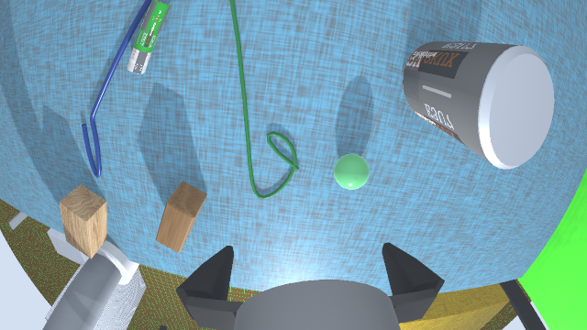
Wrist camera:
Say the depth of the can near 483,96. Measure in mm. Number only.
Answer:
91
Estimate depth: the point at 478,169. Measure in mm. Number only.
Answer:
227
From where this photo was taken, how far away is the battery near 148,37? Measure in mm. Number only.
Answer:
158
Is the point at 342,159 more in the foreground than the point at 132,244?
Answer:
Yep.
Give me the depth of the ball near 351,171. Measure in mm. Number only.
Answer:
195
